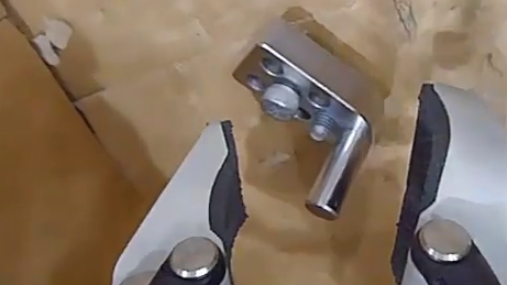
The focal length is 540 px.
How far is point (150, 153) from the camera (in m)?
0.17
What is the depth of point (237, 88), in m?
0.16
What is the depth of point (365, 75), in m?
0.15
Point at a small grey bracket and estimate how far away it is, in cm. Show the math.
Location: (295, 78)
Opposite edges: (272, 24), (355, 173)
Span in pixels = sqrt((355 - 272)^2 + (173 - 24)^2) = 171 px
Actual span: about 4.4 cm
Depth = focal length * actual span / span in pixels = 540 * 4.4 / 171 = 13.9 cm
